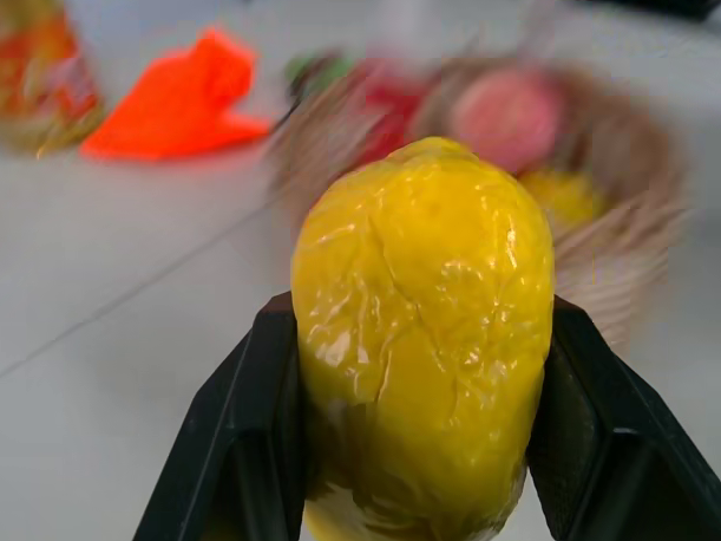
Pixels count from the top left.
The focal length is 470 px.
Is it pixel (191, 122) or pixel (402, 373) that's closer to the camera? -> pixel (402, 373)
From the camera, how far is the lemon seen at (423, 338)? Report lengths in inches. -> 2.5
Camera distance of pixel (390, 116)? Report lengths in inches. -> 12.1
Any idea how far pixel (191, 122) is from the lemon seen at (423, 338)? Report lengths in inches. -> 14.6
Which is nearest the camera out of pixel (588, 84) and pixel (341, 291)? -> pixel (341, 291)
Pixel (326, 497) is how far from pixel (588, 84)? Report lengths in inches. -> 10.6
